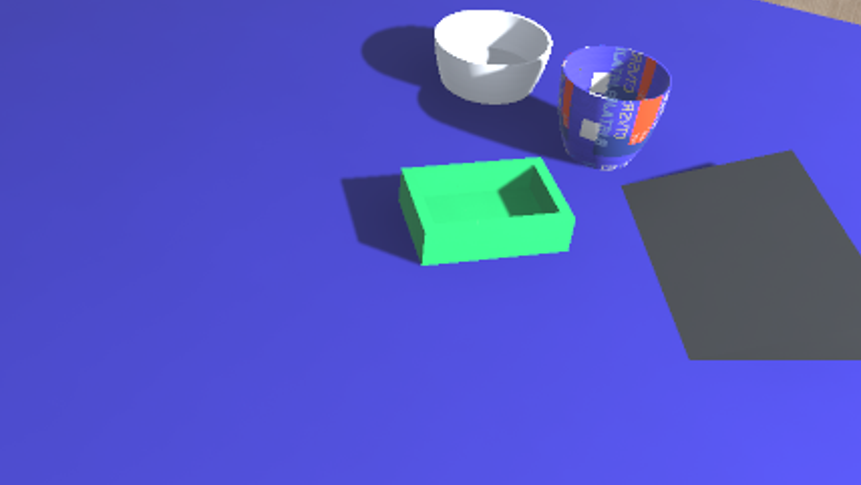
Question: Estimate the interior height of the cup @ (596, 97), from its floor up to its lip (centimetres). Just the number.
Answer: 4.8

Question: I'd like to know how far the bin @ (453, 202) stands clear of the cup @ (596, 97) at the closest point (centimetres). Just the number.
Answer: 3.1

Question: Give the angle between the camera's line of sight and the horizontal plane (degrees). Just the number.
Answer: 40

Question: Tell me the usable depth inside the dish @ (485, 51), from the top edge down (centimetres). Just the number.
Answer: 2.4

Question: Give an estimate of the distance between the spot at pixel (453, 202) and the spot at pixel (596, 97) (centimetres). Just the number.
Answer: 9.3

